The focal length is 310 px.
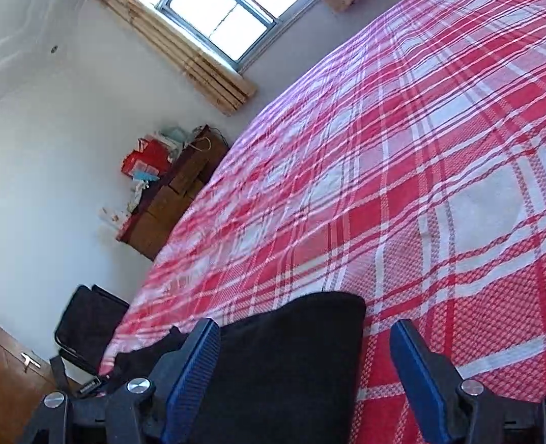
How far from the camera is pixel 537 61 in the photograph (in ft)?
0.58

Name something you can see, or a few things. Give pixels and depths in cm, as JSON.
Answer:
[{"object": "big red plaid bed", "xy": [529, 195], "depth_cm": 11.5}]

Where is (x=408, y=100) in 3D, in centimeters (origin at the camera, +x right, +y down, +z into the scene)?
(16.5, -15.5, 34.4)

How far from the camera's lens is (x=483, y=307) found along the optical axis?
11.0cm

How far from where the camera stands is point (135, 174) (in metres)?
2.57

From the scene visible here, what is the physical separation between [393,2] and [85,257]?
296.1 cm

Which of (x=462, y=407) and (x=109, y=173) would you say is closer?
(x=462, y=407)

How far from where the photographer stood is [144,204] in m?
2.17

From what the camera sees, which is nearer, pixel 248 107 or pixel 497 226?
pixel 497 226

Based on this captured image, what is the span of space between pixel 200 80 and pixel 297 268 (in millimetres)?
2554

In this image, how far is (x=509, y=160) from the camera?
13.7cm

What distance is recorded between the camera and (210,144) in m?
2.75

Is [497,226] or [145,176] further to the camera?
[145,176]

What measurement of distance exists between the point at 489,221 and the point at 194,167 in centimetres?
260.0

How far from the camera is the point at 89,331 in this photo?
6.196ft

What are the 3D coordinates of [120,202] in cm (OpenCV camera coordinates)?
(-135.3, -18.5, 253.0)

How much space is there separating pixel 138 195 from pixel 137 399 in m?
2.52

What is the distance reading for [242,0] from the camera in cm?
201.9
